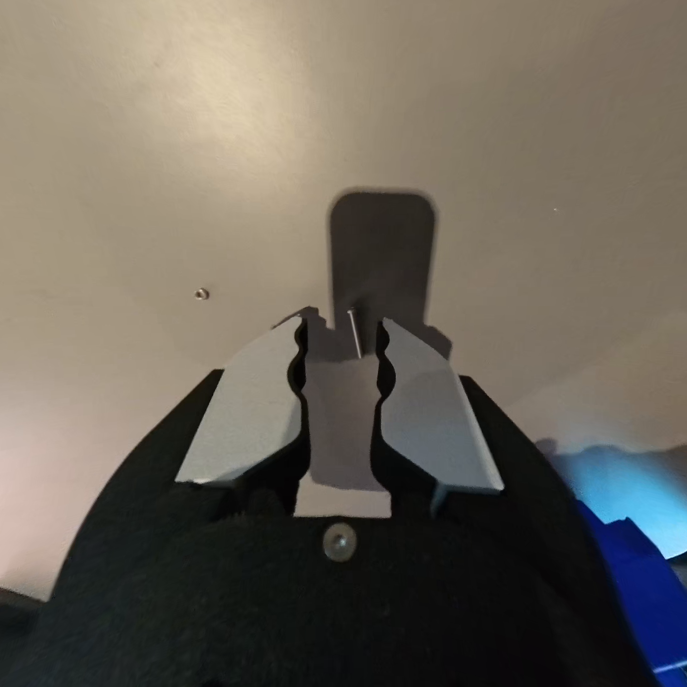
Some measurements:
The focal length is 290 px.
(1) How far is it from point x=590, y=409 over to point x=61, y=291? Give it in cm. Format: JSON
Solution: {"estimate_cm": 32.4}
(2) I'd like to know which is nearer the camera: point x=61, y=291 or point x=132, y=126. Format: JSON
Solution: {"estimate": "point x=132, y=126"}
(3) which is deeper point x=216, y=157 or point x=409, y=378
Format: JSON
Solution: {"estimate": "point x=216, y=157"}
